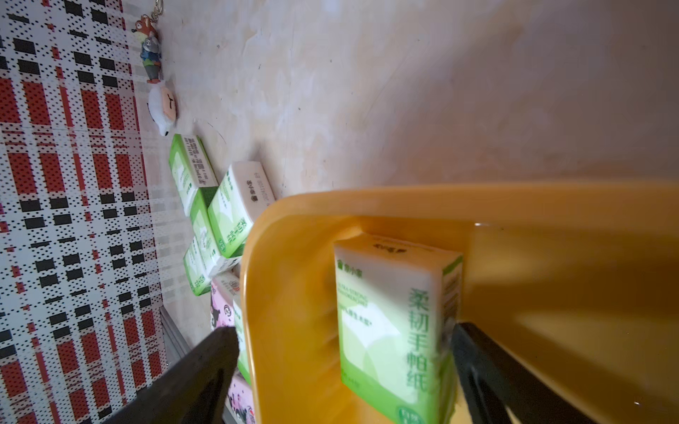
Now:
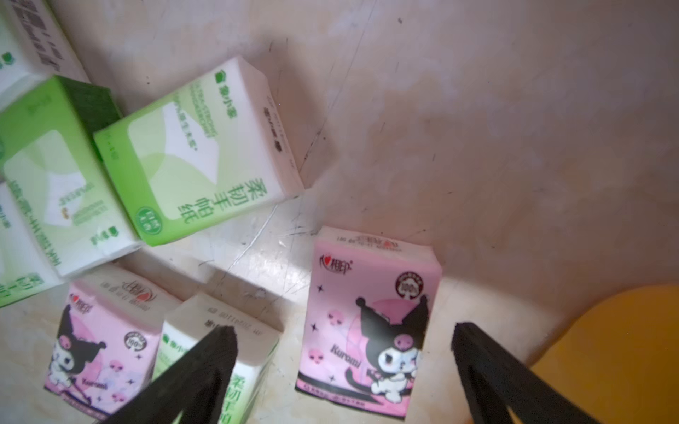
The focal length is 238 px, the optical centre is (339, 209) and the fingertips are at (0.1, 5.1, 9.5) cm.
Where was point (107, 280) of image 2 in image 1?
[224, 279]
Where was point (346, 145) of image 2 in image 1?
[294, 187]
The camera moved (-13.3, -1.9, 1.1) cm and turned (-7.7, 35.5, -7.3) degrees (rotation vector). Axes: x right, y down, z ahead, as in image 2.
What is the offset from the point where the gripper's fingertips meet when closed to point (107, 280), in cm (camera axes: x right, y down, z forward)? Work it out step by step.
In image 1: (224, 279)
Lens distortion: small
With the camera's turn undone = (224, 279) rotated by (7.7, -35.5, 7.3) degrees = (-97, 247)
Parallax in x = -97 - 107 = -204 px
Pixels from centre = -97 - 339 = -436 px
Depth = (focal length × move right - pixels from centre × move ahead) / parallax = (238 × (-13.3) - (-436) × 1.1) / (-204) = (-3165.4 - (-479.6)) / (-204) = -2685.8 / (-204) = 13.2 cm
Right of the camera ≈ -12.9 cm
Down from the camera ≈ 3.7 cm
Offset = (right, down, depth) - fingertips = (-12.9, 3.7, 13.2) - (0.1, 5.1, 9.5) = (-13.0, -1.4, 3.7) cm
If I closed now, would that point be between the fingertips? no
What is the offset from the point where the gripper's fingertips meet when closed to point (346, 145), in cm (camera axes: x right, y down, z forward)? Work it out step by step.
In image 1: (294, 187)
Lens distortion: small
With the camera's turn undone = (294, 187) rotated by (7.7, -35.5, 7.3) degrees = (94, 116)
Parallax in x = 94 - 346 = -252 px
Pixels from centre = 94 - 339 = -245 px
Depth = (focal length × move right - pixels from centre × move ahead) / parallax = (238 × (-13.3) - (-245) × 1.1) / (-252) = (-3165.4 - (-269.5)) / (-252) = -2895.9 / (-252) = 11.5 cm
Right of the camera ≈ 0.4 cm
Down from the camera ≈ -2.9 cm
Offset = (right, down, depth) - fingertips = (0.4, -2.9, 11.5) - (0.1, 5.1, 9.5) = (0.3, -8.0, 2.0) cm
If I closed now, would that point be between the fingertips? no
